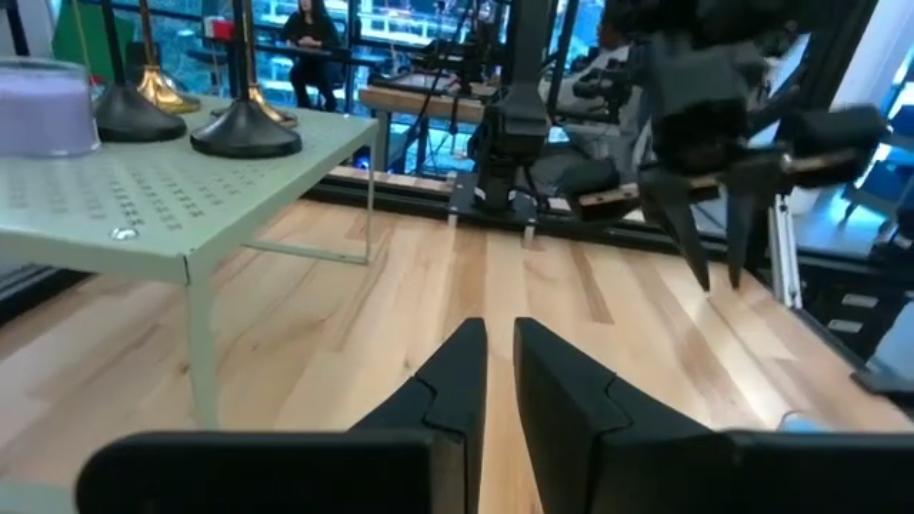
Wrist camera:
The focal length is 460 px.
Aiming the tool tip at the jar without moving forward requires 22 centimetres to the left and 5 centimetres up.
For the fingertips to be even with the jar, the arm must advance 15 centimetres.
